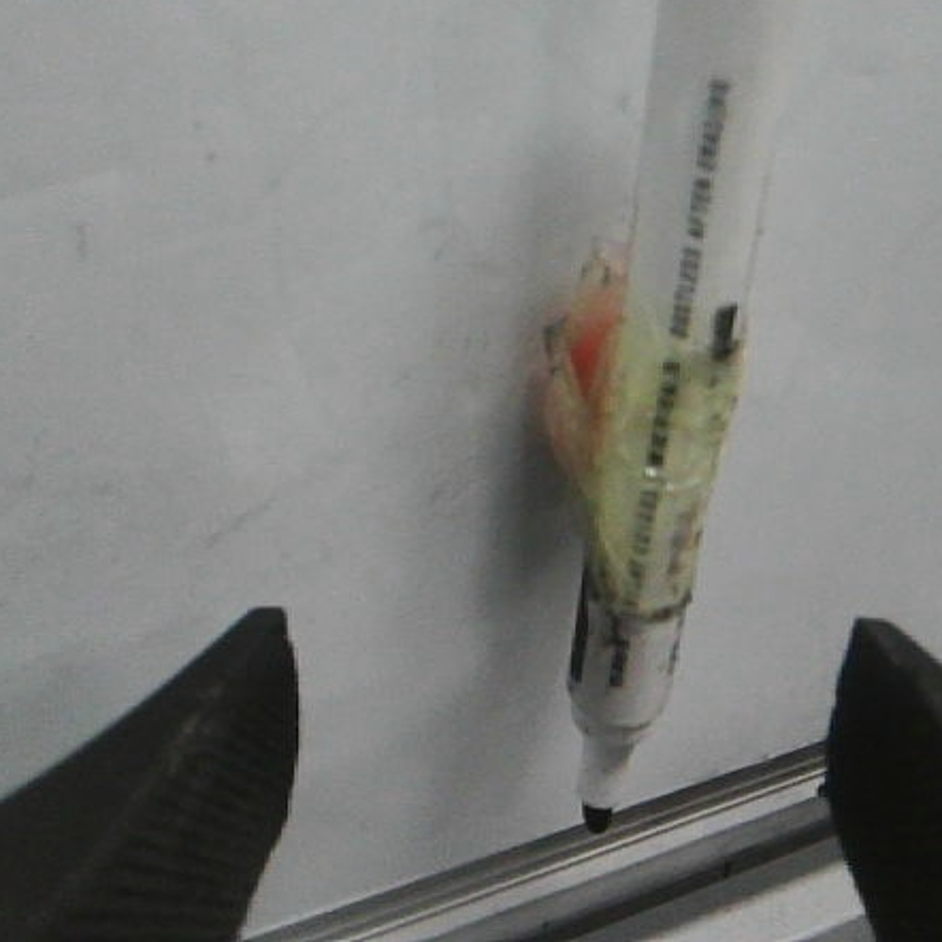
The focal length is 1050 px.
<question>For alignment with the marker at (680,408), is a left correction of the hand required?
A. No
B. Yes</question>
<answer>A</answer>
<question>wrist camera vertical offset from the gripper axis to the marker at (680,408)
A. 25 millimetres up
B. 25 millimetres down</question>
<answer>A</answer>
